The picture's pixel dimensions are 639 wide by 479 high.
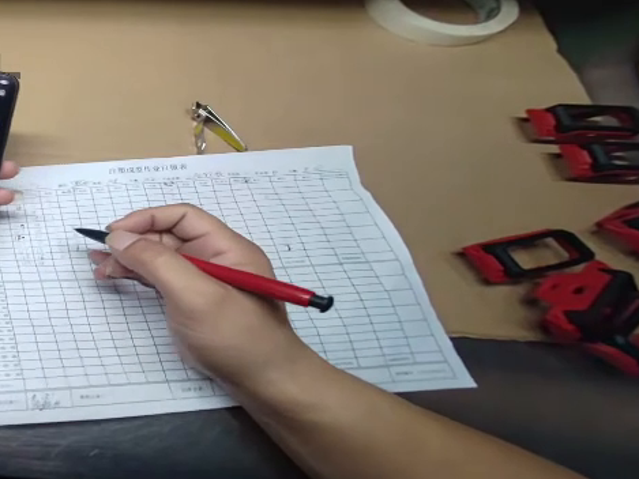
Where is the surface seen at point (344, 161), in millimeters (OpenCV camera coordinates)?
(23, -74, 414)

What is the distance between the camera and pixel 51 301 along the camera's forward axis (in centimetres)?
25.3

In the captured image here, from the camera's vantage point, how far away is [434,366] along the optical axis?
0.394 meters

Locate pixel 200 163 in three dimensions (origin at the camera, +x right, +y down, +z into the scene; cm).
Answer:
(-5.9, -7.0, 35.0)

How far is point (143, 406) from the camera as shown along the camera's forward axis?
0.263 metres

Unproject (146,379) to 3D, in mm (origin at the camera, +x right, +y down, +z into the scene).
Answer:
(-76, 111, 272)

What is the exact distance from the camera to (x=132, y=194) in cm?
31.7

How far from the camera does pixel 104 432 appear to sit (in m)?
0.264

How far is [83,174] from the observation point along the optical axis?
0.983 ft

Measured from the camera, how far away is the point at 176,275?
21.8 cm

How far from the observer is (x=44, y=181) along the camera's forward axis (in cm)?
28.2

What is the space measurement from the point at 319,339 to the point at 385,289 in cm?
6.7

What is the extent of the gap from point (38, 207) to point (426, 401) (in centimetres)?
27.6

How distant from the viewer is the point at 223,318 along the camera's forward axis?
22.4 centimetres
